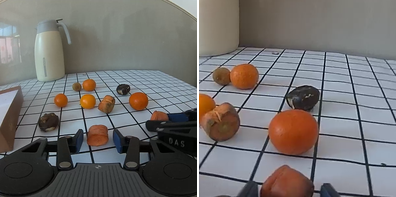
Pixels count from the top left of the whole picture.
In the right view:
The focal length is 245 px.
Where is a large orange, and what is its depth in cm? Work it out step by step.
Pixel: (293, 131)
Edges: (268, 132), (318, 132)
Apparent size = 318 - 268 = 50 px
Actual size: about 4.3 cm
Distance from the camera = focal length * actual size / apparent size = 245 * 4.3 / 50 = 21.1 cm
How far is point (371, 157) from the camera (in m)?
0.221
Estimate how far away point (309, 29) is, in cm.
54.6
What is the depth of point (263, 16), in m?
0.544
